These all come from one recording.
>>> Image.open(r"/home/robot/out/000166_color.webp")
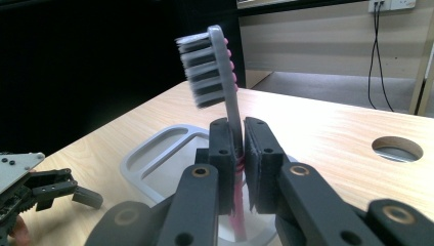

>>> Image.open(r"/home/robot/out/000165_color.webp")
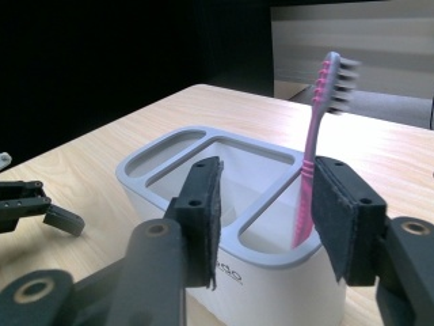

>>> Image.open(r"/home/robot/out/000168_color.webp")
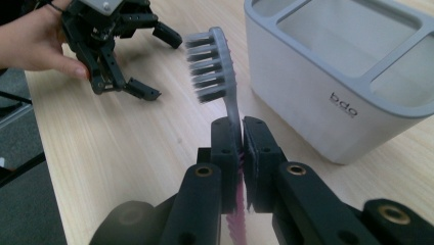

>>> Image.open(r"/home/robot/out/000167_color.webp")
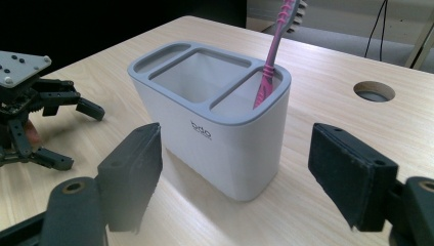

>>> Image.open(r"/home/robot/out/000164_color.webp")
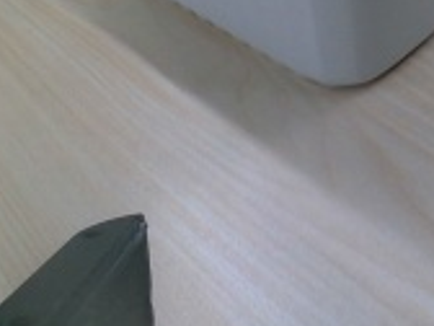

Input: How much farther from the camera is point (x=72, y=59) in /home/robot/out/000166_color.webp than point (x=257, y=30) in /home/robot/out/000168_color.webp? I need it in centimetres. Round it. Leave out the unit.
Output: 95
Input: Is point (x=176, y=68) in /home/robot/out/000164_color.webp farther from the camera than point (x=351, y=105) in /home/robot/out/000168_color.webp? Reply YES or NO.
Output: YES
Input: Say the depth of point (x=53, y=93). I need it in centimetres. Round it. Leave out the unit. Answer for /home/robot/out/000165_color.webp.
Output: 122
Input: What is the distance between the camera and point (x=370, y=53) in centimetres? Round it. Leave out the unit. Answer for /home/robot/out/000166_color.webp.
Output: 124
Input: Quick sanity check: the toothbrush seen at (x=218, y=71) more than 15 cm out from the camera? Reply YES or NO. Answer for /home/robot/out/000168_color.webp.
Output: NO
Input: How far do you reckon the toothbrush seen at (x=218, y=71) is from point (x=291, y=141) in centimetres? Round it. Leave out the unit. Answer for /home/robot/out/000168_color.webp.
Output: 17
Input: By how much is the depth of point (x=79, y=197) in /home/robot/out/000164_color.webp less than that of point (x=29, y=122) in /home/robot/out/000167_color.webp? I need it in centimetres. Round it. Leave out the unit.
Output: 13
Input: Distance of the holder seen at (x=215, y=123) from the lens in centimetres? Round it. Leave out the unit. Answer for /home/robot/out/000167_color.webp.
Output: 14
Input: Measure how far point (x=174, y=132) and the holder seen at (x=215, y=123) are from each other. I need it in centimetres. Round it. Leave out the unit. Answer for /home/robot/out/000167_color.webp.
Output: 8
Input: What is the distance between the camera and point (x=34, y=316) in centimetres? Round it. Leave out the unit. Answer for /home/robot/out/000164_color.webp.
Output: 7
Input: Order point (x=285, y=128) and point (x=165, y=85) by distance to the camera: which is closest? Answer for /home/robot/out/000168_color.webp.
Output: point (x=285, y=128)
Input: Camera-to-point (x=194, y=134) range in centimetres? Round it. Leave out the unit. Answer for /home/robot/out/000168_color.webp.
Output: 26
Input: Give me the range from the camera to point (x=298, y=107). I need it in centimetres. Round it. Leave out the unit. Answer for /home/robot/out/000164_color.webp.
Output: 20
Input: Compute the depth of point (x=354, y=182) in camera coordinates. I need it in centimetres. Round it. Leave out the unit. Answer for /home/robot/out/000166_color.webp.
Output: 25
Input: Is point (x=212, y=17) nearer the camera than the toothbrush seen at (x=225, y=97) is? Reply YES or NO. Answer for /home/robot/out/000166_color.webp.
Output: NO
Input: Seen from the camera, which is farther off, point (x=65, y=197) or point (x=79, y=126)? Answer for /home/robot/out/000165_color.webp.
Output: point (x=79, y=126)
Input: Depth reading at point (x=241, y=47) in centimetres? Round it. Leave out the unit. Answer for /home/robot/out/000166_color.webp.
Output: 139
